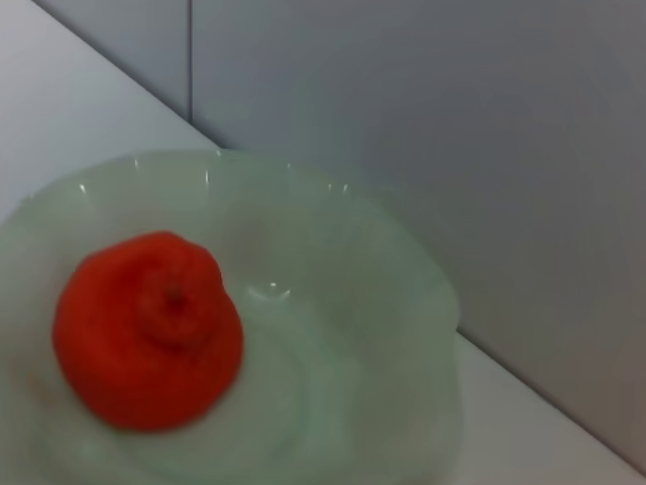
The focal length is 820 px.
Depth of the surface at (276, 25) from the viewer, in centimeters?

approximately 41.1 cm

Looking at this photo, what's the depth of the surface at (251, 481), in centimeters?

approximately 35.4 cm

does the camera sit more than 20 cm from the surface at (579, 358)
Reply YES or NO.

YES

